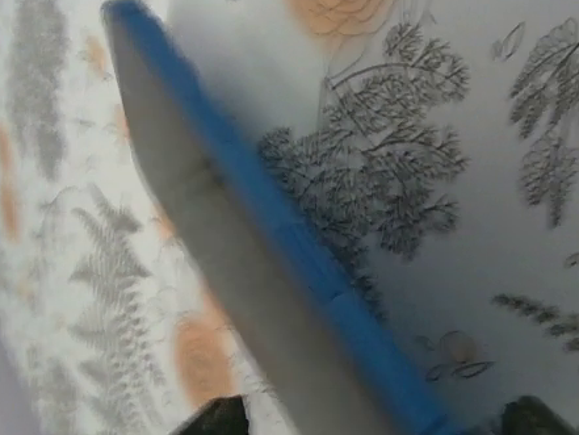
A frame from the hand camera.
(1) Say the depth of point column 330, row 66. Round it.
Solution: Approx. 13 cm.
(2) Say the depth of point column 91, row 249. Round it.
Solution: Approx. 28 cm.
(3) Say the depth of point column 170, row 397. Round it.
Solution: Approx. 23 cm.
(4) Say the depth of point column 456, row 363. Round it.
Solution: Approx. 11 cm.
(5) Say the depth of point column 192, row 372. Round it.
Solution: Approx. 21 cm.
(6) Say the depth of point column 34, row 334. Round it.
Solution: Approx. 38 cm.
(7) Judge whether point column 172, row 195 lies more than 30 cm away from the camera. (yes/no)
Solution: No.
